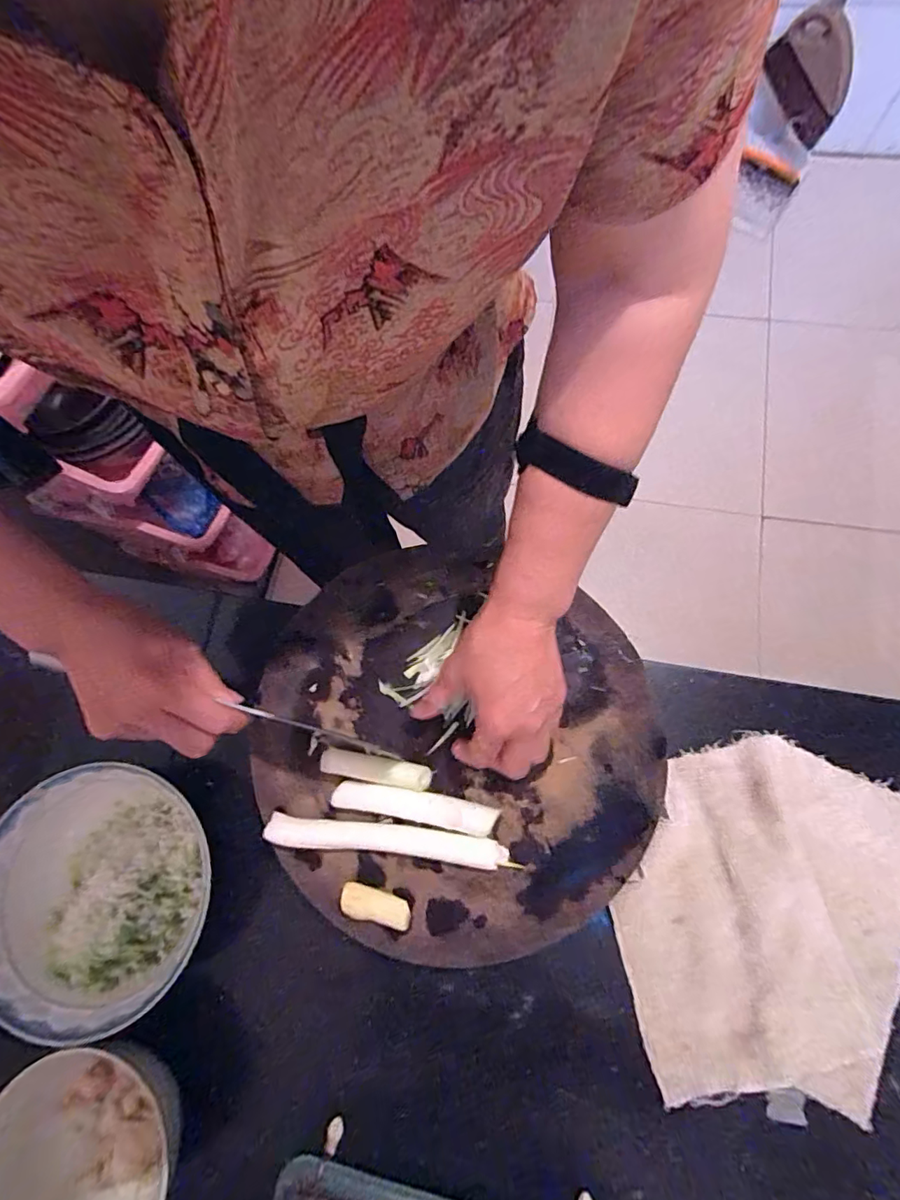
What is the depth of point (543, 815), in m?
0.45
